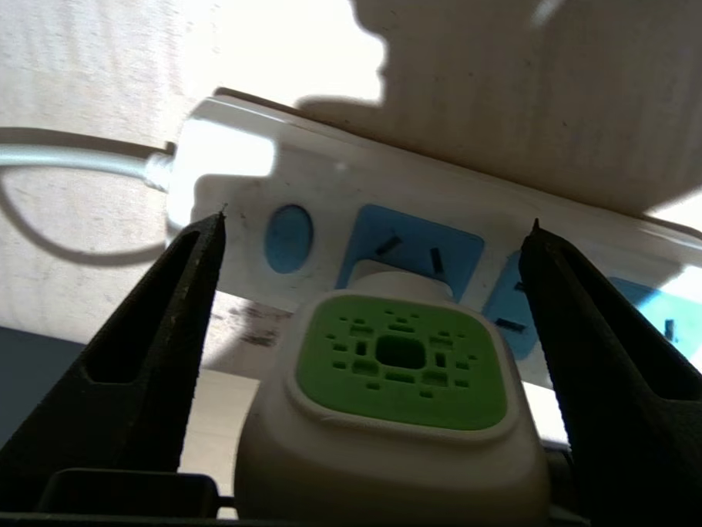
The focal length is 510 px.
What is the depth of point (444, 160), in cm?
15.8
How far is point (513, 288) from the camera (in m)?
0.145
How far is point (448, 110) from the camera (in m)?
0.151
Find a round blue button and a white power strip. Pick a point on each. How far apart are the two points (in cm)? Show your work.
Round blue button: at (290, 224), depth ≈ 14.7 cm
White power strip: at (334, 200), depth ≈ 14.1 cm
Difference across the image ≈ 1.5 cm
Depth difference = 14.7 - 14.1 = 0.6 cm
Distance = sqrt(difference across the image^2 + depth difference^2) = sqrt(1.5^2 + 0.6^2) = 1.6 cm
